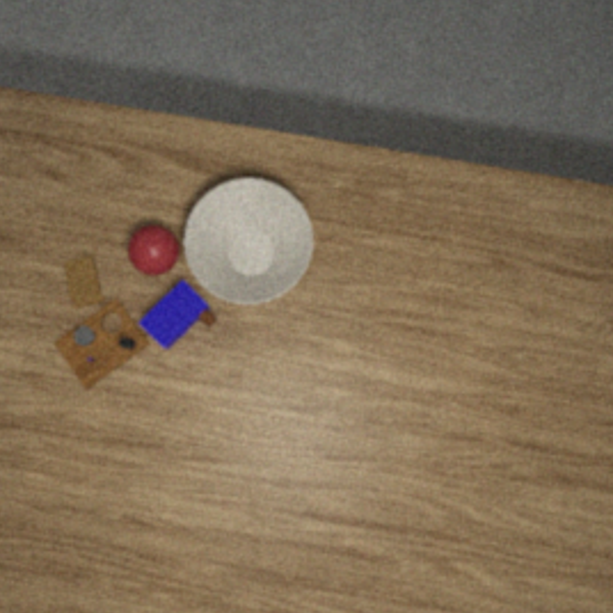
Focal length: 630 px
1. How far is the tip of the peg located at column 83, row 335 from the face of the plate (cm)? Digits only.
1
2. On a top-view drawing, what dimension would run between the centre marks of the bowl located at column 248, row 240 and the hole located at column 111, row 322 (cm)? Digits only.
20
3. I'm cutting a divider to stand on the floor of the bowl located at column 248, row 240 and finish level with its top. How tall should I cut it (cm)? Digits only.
8
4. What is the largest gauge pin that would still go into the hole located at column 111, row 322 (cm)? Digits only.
3
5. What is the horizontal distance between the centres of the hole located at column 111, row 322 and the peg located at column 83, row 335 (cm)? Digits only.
4
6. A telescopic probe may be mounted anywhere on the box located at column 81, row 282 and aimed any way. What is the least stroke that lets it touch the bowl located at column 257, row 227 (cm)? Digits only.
15
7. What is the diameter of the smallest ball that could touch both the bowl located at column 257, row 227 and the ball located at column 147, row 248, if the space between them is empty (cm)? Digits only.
3
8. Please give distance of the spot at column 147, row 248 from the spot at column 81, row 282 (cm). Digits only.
12
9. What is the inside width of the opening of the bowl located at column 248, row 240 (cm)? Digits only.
15
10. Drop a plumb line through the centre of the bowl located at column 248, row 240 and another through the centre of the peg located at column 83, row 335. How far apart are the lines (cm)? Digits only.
24
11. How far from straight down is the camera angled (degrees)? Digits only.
7
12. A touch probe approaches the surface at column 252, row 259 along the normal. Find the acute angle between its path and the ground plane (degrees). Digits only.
89
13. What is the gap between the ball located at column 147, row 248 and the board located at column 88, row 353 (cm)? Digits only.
5
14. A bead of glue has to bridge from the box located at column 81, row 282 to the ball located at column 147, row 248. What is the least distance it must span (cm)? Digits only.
5
